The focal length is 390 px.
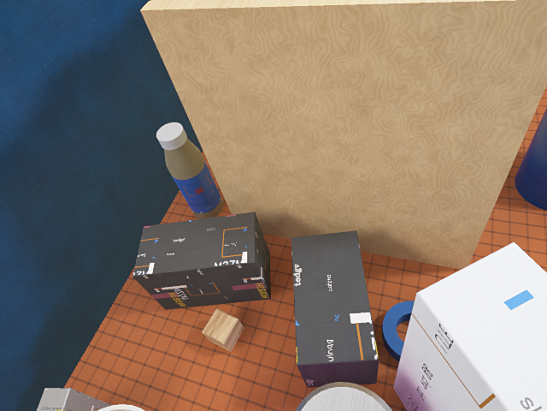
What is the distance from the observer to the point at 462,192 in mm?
320

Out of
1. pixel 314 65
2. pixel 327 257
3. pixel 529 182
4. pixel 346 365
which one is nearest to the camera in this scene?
pixel 314 65

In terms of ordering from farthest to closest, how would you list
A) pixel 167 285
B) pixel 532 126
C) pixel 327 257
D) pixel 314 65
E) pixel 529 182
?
pixel 532 126 > pixel 529 182 > pixel 167 285 > pixel 327 257 > pixel 314 65

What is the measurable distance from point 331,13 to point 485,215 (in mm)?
216

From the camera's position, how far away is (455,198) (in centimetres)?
32.8

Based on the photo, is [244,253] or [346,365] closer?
[346,365]

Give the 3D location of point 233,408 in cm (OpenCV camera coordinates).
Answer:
(-3.8, 19.2, 36.8)

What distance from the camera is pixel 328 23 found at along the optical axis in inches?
9.49

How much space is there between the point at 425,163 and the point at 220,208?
28.4 cm

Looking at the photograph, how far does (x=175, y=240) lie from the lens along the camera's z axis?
0.396m

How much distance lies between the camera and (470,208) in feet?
1.089

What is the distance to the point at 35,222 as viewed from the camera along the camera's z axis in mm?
563

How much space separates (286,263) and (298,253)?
0.085 meters

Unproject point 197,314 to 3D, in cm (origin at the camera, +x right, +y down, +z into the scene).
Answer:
(-8.5, 12.2, 43.3)

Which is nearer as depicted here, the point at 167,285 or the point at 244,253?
the point at 244,253

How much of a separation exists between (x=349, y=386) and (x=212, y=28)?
10.34 inches

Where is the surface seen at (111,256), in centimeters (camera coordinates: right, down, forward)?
(-30.1, 9.5, 72.0)

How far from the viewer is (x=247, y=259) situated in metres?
0.367

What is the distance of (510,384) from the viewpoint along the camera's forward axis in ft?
0.543

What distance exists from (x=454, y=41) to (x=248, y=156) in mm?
200

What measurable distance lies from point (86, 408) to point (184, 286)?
0.135 metres

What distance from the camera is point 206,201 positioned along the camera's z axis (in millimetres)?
487
